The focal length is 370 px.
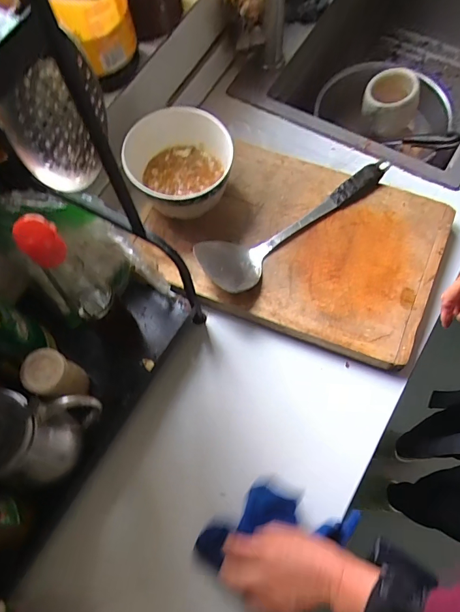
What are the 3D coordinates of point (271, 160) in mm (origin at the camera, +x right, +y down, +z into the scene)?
(73, -215, 674)

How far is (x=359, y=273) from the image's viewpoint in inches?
22.24

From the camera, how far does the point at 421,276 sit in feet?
1.815

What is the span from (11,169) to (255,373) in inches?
15.58

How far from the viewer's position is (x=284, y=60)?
83.2 centimetres

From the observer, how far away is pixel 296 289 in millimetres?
560

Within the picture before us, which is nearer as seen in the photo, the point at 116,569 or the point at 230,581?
the point at 230,581

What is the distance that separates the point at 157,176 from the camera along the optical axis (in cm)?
63.2

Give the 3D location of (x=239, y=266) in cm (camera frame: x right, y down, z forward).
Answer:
(1.8, -4.4, 57.3)

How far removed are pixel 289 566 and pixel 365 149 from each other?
2.233ft

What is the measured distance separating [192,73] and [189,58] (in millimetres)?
27

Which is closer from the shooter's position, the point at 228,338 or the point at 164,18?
the point at 228,338

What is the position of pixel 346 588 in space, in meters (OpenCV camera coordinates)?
(0.113, 0.274, 0.289)

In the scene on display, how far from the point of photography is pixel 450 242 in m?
0.611

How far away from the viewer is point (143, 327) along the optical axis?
549 mm

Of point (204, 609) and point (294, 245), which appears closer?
point (204, 609)

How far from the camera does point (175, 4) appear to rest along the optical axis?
0.693m

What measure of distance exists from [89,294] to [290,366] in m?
0.283

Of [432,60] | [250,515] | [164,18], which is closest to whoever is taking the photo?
[250,515]

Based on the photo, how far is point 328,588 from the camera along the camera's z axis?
29.5 centimetres

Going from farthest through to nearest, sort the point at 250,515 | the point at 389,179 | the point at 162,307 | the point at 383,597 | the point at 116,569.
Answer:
the point at 389,179, the point at 162,307, the point at 116,569, the point at 250,515, the point at 383,597

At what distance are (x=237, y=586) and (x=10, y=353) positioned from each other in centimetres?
37.6

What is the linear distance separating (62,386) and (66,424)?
0.156 feet
